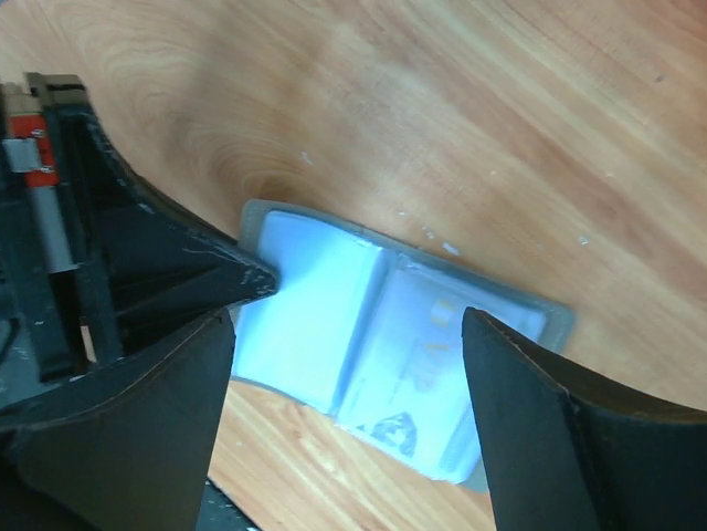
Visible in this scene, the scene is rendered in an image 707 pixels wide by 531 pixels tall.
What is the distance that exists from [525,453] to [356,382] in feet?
0.466

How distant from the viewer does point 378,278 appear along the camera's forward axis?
0.219 metres

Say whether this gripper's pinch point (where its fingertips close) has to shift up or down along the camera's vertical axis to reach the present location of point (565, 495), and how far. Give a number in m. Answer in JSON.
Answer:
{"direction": "down", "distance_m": 0.020}

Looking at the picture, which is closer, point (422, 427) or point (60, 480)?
point (60, 480)

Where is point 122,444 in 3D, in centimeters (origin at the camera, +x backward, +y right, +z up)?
(-7.7, -3.8, -2.9)

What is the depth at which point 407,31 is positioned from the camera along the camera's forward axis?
196 mm

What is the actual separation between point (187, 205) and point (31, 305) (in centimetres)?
11.7

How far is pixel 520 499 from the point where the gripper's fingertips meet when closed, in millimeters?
74

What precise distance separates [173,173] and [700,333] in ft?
0.831

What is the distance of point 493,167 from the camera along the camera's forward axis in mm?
199

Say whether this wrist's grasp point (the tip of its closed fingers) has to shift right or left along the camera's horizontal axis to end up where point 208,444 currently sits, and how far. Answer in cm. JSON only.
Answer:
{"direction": "left", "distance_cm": 2.9}

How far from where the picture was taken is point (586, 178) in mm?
189

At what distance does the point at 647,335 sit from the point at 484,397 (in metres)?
0.116

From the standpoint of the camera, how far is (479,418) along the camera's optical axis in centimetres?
12.7

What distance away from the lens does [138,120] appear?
248 millimetres

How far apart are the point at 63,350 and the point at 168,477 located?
85 millimetres

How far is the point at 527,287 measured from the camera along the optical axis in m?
0.207

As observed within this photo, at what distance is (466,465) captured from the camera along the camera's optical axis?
22.5 cm

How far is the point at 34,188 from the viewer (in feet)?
0.433

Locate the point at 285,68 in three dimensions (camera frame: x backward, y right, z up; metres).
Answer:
(-0.216, -0.031, 0.091)

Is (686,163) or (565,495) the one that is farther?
(686,163)

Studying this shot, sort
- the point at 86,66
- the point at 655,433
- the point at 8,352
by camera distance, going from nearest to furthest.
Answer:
1. the point at 655,433
2. the point at 86,66
3. the point at 8,352

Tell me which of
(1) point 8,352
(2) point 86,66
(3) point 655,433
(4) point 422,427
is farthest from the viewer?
(1) point 8,352

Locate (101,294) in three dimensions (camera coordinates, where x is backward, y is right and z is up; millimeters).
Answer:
(-162, -88, -10)

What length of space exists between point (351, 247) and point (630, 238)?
0.379 ft

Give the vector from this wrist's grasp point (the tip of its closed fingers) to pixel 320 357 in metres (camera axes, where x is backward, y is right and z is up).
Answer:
(-0.090, -0.008, -0.029)
